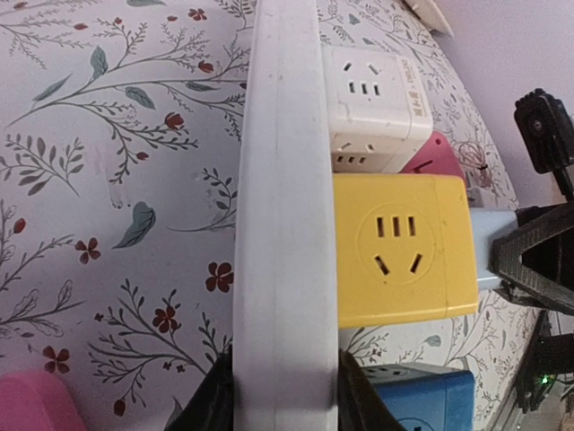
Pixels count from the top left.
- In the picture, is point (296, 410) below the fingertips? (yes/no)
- Yes.
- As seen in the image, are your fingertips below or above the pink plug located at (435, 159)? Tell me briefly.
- The fingertips appear below the pink plug located at (435, 159) in the image.
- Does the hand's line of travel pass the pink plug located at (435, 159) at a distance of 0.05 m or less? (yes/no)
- No
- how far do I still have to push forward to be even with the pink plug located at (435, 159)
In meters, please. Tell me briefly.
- Approx. 0.175 m.
